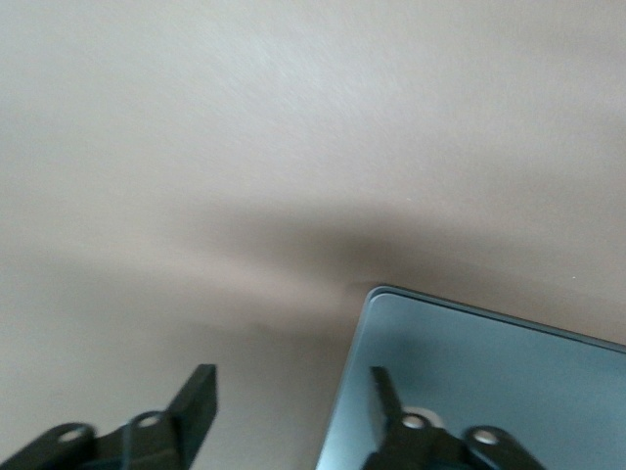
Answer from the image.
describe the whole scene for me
Most of the view is a smooth, pale grey-beige surface with soft highlights and a blurry dark shadow near the middle. A flat, blue-grey panel-like object with a dark edge and a rounded corner comes in from the lower right and is cut off by the frame. Two black gripper fingers with round metallic fasteners stick up from the bottom, the right one in front of the panel.
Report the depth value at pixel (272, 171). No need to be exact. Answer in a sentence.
In camera coordinates, pixel (272, 171) has a depth of 21 cm.
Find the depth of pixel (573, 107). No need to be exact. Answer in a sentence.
The distance between the lens and pixel (573, 107) is 20 cm.
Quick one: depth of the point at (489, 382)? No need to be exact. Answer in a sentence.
The point at (489, 382) sits 22 cm from the camera.
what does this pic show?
A wrist or gripper camera view of two black gripper fingers over a plain pale surface, with part of a flat blue-grey object with a rounded corner at the lower right.
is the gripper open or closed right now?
It's open, with a clear gap between the fingers.
